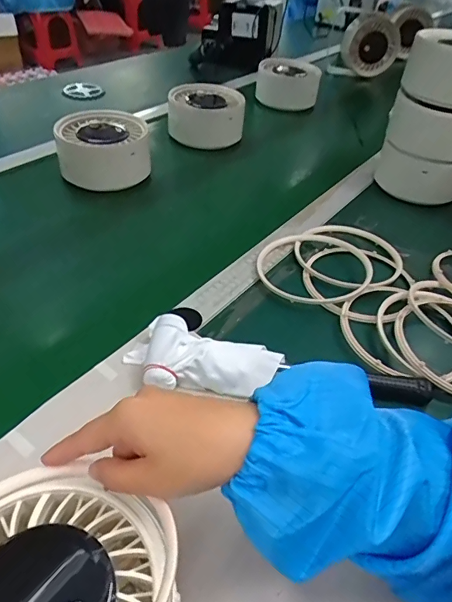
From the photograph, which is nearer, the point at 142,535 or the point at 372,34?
the point at 142,535

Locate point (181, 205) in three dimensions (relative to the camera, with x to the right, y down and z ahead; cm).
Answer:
(-8.4, -18.1, 85.9)

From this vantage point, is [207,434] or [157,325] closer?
[207,434]

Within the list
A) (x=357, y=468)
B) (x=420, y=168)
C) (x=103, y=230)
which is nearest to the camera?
(x=357, y=468)

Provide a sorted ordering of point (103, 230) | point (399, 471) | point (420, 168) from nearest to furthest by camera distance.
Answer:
point (399, 471), point (420, 168), point (103, 230)

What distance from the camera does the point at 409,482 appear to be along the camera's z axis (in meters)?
0.249

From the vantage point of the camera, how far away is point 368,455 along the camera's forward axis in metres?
0.221

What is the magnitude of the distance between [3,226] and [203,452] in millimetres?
755

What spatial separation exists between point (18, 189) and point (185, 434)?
713 millimetres

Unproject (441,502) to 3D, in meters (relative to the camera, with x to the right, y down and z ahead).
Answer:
(0.126, 0.118, 0.265)

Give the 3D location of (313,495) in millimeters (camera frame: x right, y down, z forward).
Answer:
(43, 95, 220)

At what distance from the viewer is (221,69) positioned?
1.293 meters

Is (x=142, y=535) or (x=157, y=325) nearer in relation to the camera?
(x=142, y=535)

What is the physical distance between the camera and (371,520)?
22.1cm

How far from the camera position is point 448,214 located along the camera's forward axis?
2.390 feet

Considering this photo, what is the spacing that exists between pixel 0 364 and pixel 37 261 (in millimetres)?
235

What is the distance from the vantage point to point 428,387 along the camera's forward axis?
0.431 metres

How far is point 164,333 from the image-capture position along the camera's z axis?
0.424 metres

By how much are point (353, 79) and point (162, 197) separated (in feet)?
3.086

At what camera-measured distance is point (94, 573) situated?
24.4 cm

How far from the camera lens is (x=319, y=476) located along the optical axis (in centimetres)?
21.9

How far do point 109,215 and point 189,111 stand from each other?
232 mm

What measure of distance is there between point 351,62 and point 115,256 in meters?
0.910
